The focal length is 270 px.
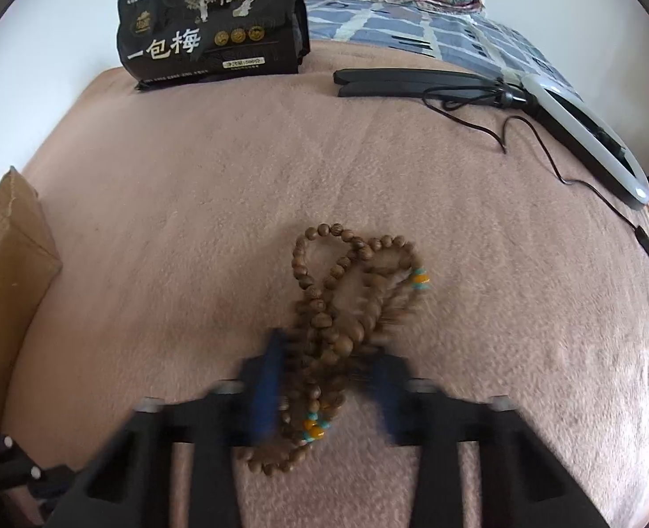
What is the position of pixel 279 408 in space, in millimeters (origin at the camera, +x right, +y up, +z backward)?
(-19, -60, -102)

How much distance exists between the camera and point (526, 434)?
0.049m

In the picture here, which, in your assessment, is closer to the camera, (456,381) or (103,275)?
(456,381)

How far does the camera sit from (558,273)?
12.7 cm

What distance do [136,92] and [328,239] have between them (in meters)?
0.362

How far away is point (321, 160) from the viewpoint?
166 millimetres

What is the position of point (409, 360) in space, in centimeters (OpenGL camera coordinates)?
(3.8, -4.3, -11.1)

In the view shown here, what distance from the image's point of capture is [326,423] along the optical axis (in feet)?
0.325

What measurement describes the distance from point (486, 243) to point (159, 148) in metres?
0.252

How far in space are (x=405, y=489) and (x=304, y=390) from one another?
0.066m

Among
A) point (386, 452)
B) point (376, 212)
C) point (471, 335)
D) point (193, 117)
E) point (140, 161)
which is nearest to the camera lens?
point (386, 452)

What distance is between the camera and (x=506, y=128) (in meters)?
0.191

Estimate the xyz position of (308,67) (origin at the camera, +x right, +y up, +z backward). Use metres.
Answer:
(-0.017, 0.207, -0.234)

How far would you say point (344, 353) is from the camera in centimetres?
10.8

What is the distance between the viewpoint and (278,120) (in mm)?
189

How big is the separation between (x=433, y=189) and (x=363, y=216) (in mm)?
52

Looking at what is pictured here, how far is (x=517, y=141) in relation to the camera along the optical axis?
183mm

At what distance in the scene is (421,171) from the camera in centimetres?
16.2

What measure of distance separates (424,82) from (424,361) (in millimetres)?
228

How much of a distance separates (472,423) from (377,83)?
24.4cm

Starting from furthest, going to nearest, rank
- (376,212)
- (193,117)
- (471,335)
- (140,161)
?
(193,117) → (140,161) → (376,212) → (471,335)

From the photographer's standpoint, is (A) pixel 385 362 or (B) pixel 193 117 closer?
(A) pixel 385 362

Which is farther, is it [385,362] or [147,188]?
[147,188]
